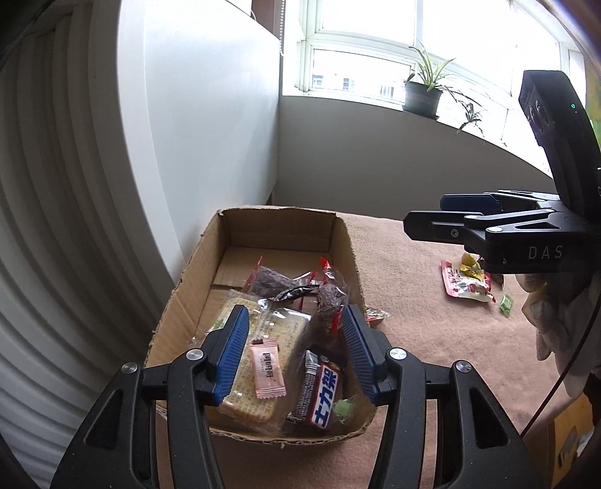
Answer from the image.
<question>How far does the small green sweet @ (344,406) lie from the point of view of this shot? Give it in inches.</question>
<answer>5.6 in</answer>
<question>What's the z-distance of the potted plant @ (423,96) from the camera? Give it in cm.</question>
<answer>55.7 cm</answer>
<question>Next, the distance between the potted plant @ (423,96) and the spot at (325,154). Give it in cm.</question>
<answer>41.4 cm</answer>
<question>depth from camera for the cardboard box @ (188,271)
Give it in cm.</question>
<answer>21.2 cm</answer>
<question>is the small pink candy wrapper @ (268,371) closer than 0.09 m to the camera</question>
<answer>no</answer>
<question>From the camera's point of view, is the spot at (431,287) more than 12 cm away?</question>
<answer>yes</answer>
